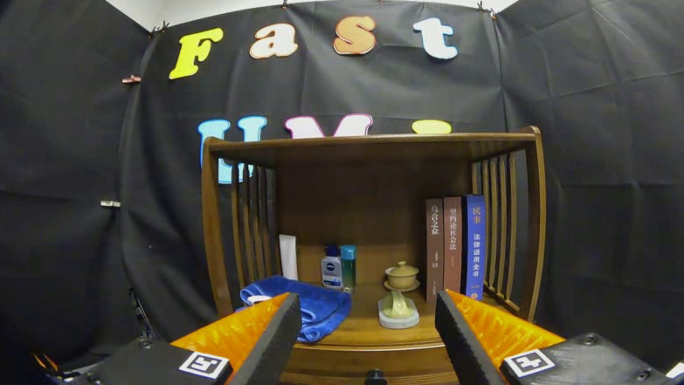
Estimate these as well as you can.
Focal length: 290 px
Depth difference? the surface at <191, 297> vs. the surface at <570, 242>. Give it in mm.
353
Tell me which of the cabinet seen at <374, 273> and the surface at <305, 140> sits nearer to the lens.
surface at <305, 140>
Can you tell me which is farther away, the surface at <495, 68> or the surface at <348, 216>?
surface at <495, 68>
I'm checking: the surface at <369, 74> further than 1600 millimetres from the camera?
no
